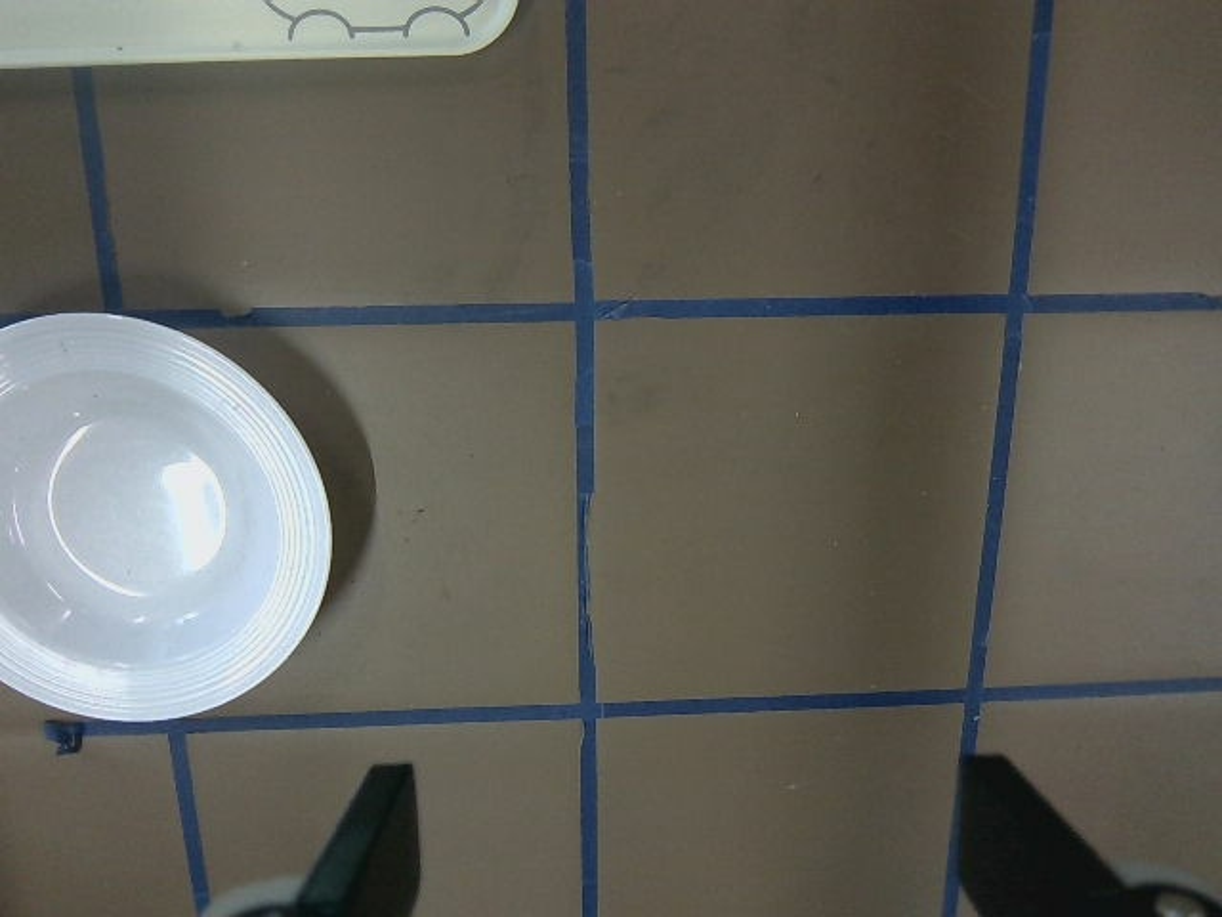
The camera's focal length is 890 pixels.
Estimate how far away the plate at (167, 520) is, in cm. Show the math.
True span ≈ 21.4 cm
Edge pixels: (165, 329), (165, 717)
Apparent span = 717 - 329 = 388 px
Distance from the camera = focal length · true span / apparent span = 890 · 21.4 / 388 = 49.1 cm
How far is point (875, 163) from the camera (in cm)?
46.5
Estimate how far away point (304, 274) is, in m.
0.47
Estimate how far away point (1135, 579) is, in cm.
53.4
